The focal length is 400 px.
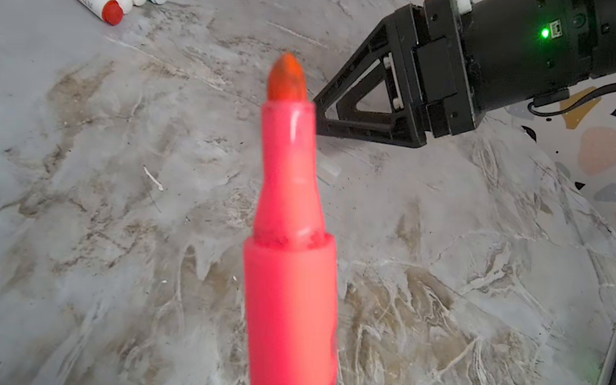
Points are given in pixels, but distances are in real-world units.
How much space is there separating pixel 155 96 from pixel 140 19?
77 millimetres

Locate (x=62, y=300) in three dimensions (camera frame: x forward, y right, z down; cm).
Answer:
(18.8, -11.8, 4.9)

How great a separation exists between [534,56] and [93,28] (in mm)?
286

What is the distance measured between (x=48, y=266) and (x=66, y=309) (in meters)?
0.023

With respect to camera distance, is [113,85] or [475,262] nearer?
[113,85]

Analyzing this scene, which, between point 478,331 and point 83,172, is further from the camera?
point 478,331

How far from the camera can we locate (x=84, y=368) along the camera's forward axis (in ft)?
0.578

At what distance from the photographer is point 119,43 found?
30.2 centimetres

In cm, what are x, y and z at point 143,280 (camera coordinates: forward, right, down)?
(21.1, -8.9, 4.5)

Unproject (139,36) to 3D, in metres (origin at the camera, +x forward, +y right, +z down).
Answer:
(0.315, -0.128, -0.109)

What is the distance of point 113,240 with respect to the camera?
0.710ft

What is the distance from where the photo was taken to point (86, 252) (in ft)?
0.675

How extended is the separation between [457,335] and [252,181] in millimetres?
185

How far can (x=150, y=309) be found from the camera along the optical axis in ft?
0.669

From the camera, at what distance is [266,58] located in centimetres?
37.4

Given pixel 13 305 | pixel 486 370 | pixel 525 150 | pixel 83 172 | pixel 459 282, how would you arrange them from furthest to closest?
pixel 525 150 > pixel 459 282 > pixel 486 370 > pixel 83 172 > pixel 13 305

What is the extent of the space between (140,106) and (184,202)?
2.96 inches

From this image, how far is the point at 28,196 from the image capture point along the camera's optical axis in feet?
0.687

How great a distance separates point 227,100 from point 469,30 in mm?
177

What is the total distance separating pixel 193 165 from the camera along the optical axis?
0.882ft

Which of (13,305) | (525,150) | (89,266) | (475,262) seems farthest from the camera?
(525,150)

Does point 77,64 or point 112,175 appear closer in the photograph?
point 112,175

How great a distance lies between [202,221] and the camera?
24.8 cm
